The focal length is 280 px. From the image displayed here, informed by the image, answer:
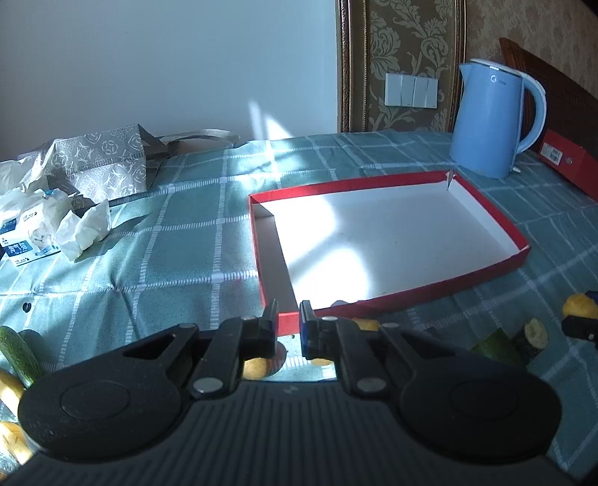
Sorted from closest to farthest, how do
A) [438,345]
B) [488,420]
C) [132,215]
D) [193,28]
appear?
[488,420] → [438,345] → [132,215] → [193,28]

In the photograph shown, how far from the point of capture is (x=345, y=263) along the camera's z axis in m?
0.288

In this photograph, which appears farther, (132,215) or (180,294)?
(132,215)

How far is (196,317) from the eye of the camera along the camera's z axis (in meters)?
0.240

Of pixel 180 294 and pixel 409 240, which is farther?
pixel 409 240

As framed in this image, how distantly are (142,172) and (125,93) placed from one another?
0.361 metres

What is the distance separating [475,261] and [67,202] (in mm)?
602

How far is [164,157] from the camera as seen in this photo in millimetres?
544

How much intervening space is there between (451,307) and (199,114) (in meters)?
0.699

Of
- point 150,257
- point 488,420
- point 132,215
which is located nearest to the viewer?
point 488,420

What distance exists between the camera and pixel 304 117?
70.8 centimetres

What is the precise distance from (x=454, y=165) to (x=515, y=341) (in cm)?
41.1

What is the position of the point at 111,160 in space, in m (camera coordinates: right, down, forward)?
(-0.307, -0.132, 0.396)

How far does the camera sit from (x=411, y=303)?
231 millimetres

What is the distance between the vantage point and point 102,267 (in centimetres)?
29.5

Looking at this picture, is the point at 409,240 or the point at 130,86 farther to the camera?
the point at 130,86

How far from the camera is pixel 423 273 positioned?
271 millimetres

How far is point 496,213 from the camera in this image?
0.972ft

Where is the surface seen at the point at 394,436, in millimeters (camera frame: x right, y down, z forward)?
(21, 40, 42)

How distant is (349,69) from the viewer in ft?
1.842

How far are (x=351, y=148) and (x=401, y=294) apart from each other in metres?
0.396

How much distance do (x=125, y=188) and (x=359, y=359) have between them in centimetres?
46.0

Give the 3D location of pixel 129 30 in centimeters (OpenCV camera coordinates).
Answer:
(-40.1, -51.8, 46.2)
